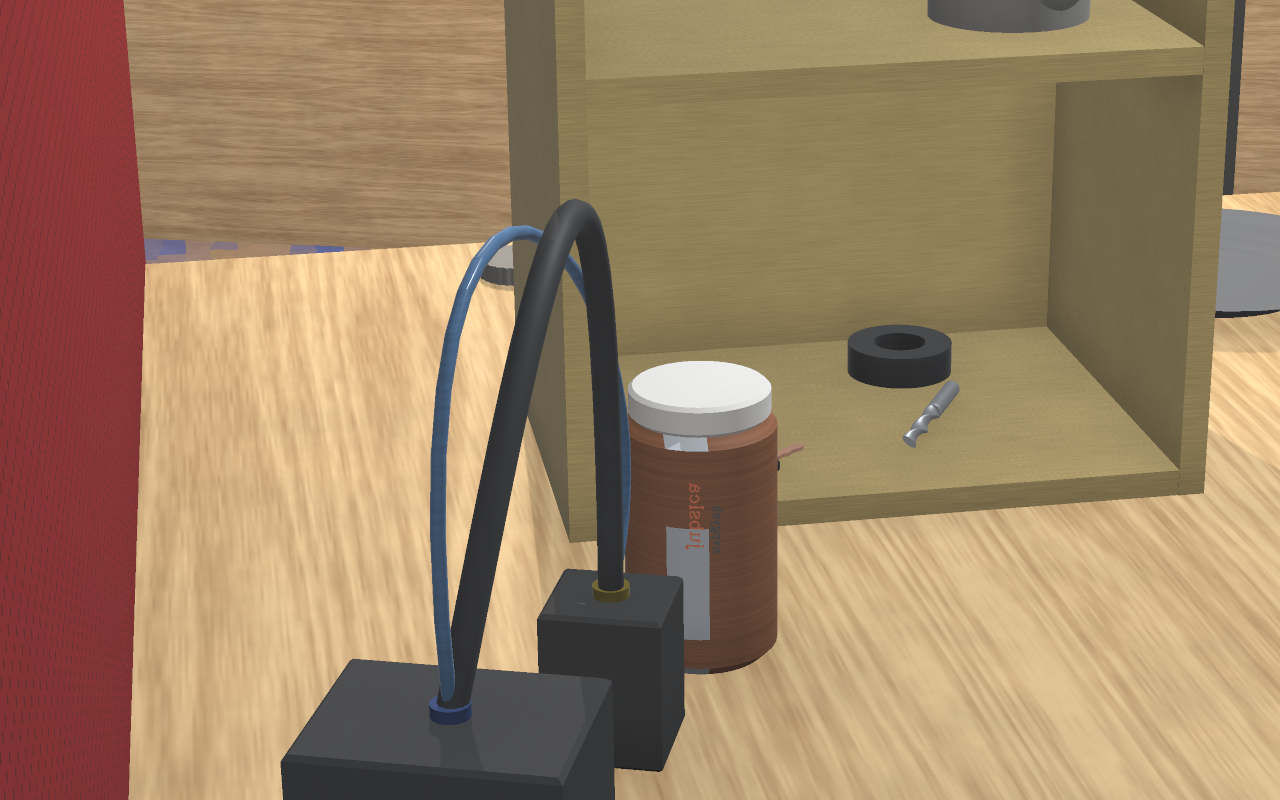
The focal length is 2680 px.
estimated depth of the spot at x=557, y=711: 0.95 metres
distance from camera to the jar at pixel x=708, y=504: 1.26 metres
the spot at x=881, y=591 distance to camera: 1.38 metres
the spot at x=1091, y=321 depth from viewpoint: 1.63 metres
